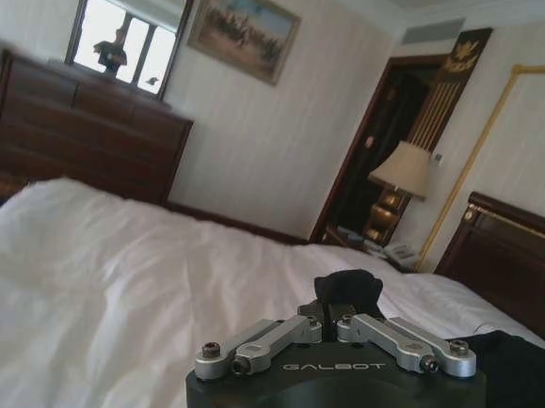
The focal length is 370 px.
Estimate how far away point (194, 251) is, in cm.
117.5
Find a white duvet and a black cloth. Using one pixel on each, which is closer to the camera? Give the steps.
White duvet: at (116, 286), depth ≈ 84.2 cm
Black cloth: at (107, 49), depth ≈ 271.4 cm
Compare the depths: 84.2 < 271.4
Closer to the camera: white duvet
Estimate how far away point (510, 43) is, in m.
2.338
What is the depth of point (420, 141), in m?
2.809
